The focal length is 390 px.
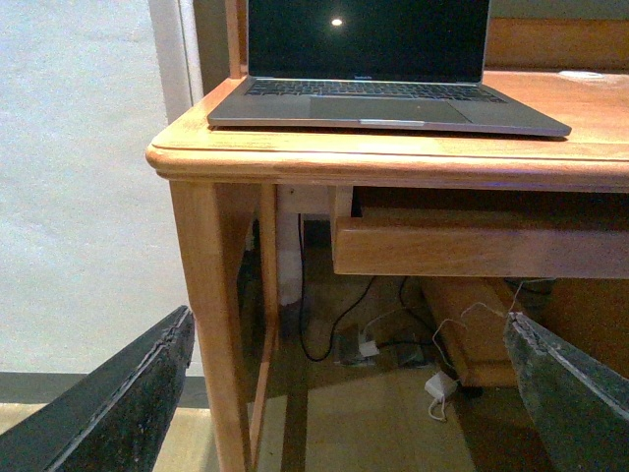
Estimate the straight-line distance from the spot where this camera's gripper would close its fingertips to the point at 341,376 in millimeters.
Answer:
1077

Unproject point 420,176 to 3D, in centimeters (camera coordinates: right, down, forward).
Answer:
(7.8, -4.8, 29.0)

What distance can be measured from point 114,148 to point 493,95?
527mm

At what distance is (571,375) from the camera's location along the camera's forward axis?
77 millimetres

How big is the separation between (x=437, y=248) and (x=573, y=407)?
0.26 meters

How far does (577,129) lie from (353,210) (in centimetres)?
22.3

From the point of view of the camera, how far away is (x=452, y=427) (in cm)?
96.9

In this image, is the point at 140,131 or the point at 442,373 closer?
the point at 140,131

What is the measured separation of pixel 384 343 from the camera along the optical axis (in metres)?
1.22

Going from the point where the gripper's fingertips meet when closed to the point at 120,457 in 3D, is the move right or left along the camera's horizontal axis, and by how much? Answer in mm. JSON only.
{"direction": "left", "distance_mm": 44}

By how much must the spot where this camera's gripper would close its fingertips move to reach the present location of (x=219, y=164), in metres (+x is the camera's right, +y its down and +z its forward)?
(-0.078, -0.077, 0.184)

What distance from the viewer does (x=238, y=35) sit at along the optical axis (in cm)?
55.4

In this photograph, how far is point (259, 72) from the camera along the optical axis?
1.734ft

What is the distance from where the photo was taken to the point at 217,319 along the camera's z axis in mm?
395

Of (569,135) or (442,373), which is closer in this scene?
(569,135)

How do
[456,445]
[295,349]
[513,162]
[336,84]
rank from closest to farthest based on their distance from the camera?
[513,162]
[336,84]
[456,445]
[295,349]

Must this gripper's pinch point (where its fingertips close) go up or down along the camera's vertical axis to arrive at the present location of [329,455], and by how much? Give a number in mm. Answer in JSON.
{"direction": "down", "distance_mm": 470}

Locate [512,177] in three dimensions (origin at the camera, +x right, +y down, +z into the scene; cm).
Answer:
(14.7, -4.7, 28.9)

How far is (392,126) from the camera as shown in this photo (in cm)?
32.7

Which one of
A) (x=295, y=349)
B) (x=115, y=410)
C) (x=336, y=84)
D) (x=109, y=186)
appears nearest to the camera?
(x=115, y=410)

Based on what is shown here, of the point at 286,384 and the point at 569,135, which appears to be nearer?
the point at 569,135

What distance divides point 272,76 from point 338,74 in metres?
0.09

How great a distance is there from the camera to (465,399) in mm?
1044

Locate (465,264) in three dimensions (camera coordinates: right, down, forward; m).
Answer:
(0.128, 0.019, 0.330)

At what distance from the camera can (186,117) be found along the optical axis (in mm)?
345

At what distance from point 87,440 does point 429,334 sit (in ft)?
4.23

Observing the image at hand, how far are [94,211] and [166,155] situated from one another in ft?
1.42
